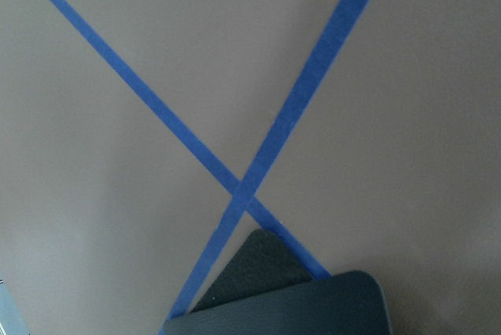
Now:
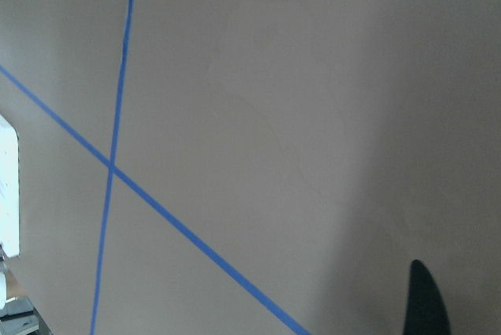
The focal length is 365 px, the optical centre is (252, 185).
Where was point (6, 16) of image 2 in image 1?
out of view
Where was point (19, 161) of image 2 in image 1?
out of view
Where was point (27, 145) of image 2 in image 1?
out of view
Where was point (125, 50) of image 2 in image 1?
out of view
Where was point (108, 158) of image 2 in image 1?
out of view
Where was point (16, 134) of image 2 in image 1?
out of view
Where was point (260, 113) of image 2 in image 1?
out of view
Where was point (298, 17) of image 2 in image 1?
out of view
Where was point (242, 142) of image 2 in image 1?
out of view
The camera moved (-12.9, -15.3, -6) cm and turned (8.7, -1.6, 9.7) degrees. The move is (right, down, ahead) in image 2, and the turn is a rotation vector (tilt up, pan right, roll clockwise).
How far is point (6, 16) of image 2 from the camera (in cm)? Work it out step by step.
In image 1: out of view, so can't triangulate
Depth ≈ 54.2 cm
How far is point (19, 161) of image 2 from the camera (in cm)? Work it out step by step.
In image 1: out of view, so can't triangulate
Depth ≈ 60.6 cm
